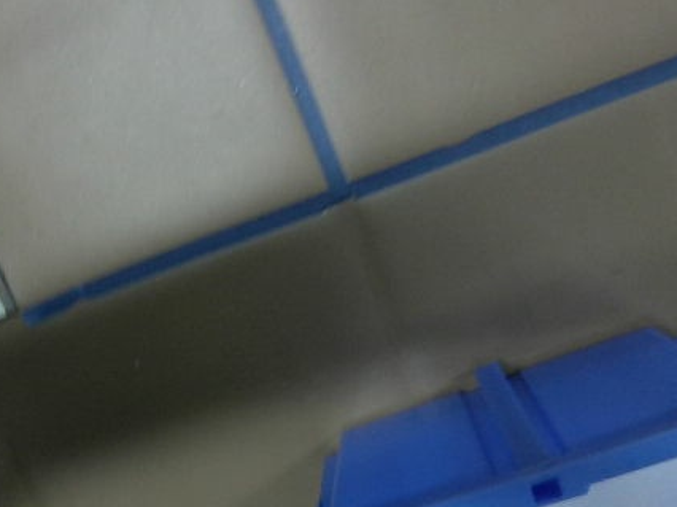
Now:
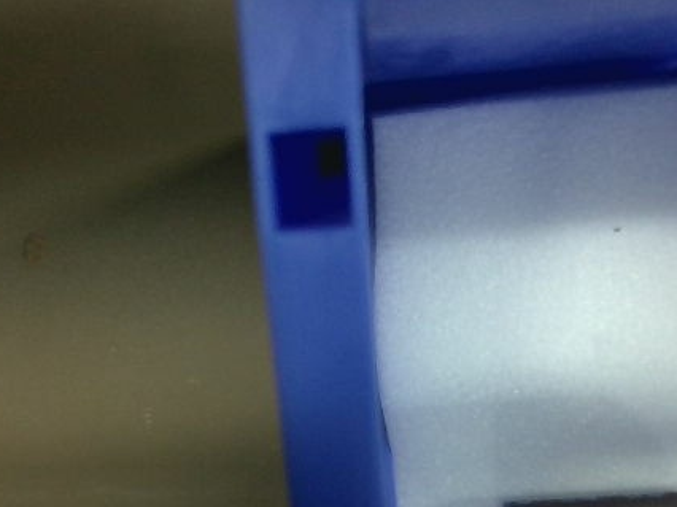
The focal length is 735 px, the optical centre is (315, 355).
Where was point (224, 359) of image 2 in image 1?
out of view
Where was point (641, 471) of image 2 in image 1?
out of view
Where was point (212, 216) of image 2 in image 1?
[289, 501]
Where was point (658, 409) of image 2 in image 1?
out of view
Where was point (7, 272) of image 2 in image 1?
out of view
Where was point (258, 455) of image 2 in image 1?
out of view
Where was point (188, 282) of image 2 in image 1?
out of view
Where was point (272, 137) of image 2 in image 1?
out of view
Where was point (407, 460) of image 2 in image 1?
out of view
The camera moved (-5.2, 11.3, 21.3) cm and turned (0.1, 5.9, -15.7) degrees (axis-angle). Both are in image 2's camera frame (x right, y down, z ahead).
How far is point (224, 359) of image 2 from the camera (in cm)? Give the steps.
Same point in image 1: out of view, so can't triangulate
Depth ≈ 22.3 cm
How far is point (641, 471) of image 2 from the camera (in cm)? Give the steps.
Same point in image 1: out of view, so can't triangulate
Depth ≈ 19.9 cm
